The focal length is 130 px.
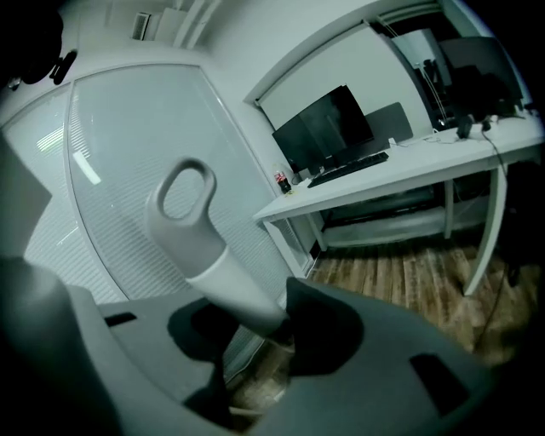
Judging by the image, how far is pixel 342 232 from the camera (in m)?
1.238

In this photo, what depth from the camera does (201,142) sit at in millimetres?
727

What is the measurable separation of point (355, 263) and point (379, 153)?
0.830 metres

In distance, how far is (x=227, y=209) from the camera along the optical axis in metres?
0.787

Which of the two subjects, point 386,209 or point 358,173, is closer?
point 358,173

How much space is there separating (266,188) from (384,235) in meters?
1.110

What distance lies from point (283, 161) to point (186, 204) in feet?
3.229

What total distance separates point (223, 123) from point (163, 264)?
1.044 meters

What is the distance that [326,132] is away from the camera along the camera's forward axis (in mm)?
690

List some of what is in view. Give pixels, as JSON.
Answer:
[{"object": "broom handle", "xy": [204, 247]}]

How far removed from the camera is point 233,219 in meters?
0.803

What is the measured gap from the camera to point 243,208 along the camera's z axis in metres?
0.867

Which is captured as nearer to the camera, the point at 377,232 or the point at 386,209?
the point at 377,232

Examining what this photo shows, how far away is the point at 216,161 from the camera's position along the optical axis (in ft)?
2.579

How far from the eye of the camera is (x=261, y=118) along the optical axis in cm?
114.7

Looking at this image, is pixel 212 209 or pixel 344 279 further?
pixel 344 279

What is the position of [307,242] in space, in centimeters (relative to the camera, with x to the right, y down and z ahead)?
(39.7, 24.9, 123.2)

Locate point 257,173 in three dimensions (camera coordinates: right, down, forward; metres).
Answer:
(-0.082, -0.355, 1.008)
